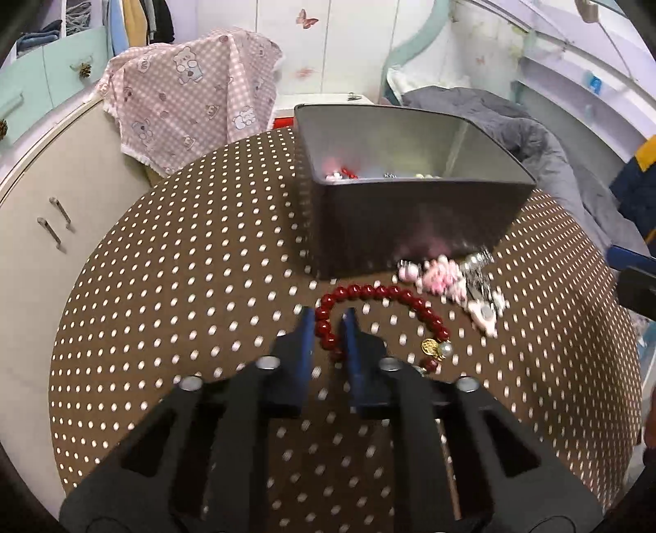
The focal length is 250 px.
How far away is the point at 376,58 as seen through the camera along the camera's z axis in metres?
1.18

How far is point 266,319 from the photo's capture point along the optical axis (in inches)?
4.96

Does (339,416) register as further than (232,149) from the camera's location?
No

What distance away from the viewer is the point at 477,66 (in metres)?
1.18

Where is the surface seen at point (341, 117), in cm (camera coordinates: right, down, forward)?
(0.8, -9.3, 15.6)

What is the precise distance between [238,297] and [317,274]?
0.05 metres

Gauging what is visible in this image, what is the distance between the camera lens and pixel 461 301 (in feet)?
0.45

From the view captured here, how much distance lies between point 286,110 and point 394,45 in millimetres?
812

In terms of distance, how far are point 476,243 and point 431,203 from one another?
2.50 inches

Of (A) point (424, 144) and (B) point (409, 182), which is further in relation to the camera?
(A) point (424, 144)

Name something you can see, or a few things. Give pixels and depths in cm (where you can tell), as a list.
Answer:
- red bead bracelet (381, 293)
- gray tin box (410, 213): 11.1 cm

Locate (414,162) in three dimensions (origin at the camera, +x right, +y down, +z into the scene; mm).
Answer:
(73, -78, 198)

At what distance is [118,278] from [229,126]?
0.69 meters

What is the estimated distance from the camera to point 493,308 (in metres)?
0.13

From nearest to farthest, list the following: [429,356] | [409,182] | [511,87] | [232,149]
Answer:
[409,182]
[429,356]
[232,149]
[511,87]

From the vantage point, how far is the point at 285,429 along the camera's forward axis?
91 mm

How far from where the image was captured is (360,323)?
0.420 ft

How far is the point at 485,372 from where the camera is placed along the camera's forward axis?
0.11 meters
